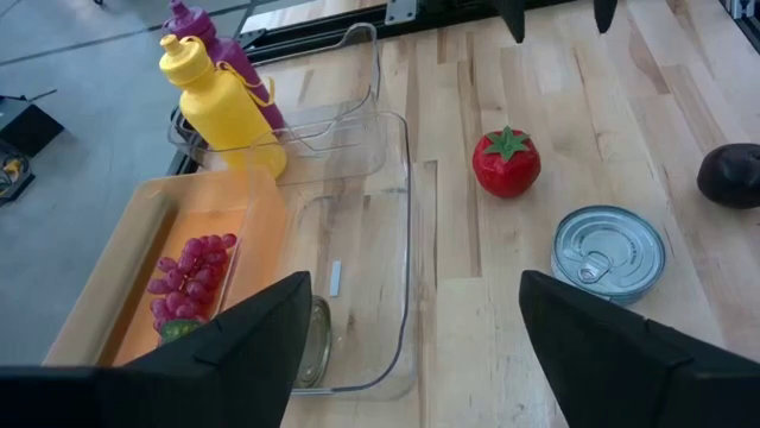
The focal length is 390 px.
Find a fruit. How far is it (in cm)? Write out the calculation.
Location: (505, 155)
Edges: (491, 133), (521, 193)
Span in the image = √((521 − 491)² + (193 − 133)²) = 67 px
Actual span ≈ 6.6 cm
Distance from the camera = focal length × actual span / span in the image = 390 × 6.6 / 67 = 38.4 cm
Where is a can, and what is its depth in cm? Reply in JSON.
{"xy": [608, 250], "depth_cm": 32.3}
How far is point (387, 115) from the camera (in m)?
0.518
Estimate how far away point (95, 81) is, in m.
2.884
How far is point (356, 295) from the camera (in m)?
0.393
